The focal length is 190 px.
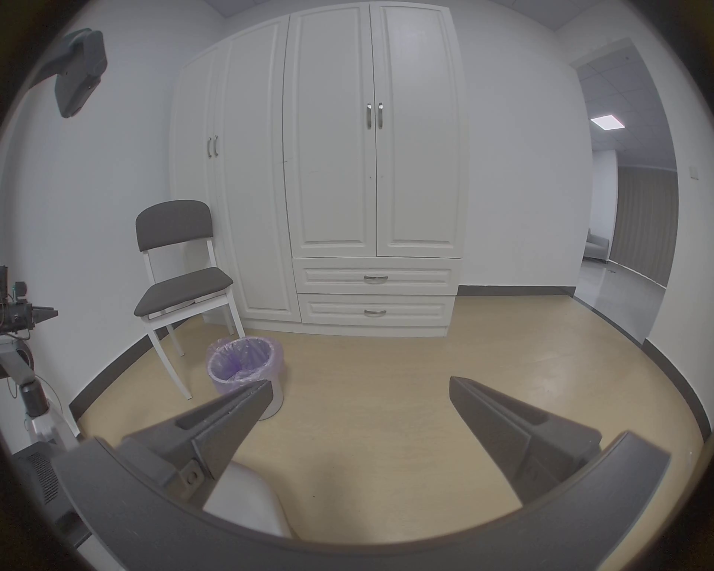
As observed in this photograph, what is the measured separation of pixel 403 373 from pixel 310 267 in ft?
2.109

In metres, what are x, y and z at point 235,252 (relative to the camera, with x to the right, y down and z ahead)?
(-0.638, -0.178, 0.912)

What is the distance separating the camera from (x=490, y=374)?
711 mm

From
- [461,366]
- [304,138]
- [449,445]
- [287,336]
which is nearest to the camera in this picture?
[449,445]

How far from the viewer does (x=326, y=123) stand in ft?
2.141

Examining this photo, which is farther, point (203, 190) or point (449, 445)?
point (203, 190)

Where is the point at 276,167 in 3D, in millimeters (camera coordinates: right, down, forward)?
(-352, -525, 737)

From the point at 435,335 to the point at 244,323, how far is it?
1.136 metres

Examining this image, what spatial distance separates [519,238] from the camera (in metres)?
1.231

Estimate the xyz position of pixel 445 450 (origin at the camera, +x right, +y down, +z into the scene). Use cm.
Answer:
(27.7, 50.9, 45.1)

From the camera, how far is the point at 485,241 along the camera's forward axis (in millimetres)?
1286

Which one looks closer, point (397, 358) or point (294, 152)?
point (294, 152)

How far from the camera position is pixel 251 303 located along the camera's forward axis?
1.027m

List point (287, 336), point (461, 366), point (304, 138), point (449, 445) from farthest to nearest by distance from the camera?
point (287, 336) > point (461, 366) > point (304, 138) > point (449, 445)

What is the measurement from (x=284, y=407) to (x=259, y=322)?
1.974 feet

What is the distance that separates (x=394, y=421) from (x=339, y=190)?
2.992ft

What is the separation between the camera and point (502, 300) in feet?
4.449

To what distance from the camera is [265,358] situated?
66.1 centimetres

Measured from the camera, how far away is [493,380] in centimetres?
67.5

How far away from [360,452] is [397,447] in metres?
0.114

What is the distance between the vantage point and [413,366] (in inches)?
32.17

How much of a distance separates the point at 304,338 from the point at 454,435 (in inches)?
33.12
